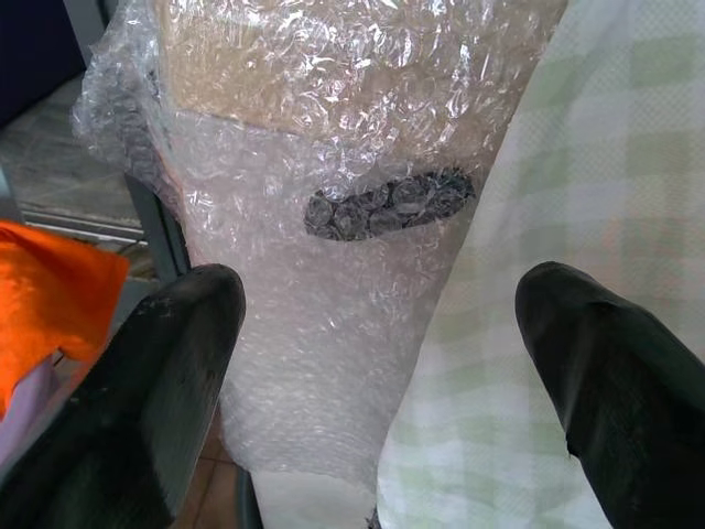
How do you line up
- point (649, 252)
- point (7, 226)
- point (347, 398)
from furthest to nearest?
point (7, 226), point (347, 398), point (649, 252)

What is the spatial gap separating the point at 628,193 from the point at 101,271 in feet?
1.31

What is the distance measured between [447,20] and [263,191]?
0.09 meters

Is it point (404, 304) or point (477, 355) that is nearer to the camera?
point (477, 355)

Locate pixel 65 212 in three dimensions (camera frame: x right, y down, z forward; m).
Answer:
(-0.701, -0.122, 1.067)

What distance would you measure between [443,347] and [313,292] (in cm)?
6.3

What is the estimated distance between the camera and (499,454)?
16.0 centimetres

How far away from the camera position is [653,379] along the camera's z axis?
6.0 centimetres

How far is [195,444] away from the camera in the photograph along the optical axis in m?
0.08

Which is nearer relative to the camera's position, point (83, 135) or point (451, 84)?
point (451, 84)

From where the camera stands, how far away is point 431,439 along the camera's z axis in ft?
0.56

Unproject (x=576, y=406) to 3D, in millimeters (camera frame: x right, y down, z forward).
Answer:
(39, 25, 78)

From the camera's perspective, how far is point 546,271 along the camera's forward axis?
96 millimetres

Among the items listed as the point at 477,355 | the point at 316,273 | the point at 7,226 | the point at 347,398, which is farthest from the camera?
the point at 7,226

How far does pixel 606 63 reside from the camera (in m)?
0.10

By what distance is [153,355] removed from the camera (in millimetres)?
62

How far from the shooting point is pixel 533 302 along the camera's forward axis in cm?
9.6

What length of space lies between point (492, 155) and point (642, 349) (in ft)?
0.29

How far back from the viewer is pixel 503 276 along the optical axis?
0.446ft

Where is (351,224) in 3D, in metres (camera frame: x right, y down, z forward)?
(-0.002, -0.014, 0.164)

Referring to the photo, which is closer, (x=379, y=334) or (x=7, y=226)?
(x=379, y=334)

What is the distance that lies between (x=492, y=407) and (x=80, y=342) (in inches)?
11.59

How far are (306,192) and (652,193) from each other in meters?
0.11
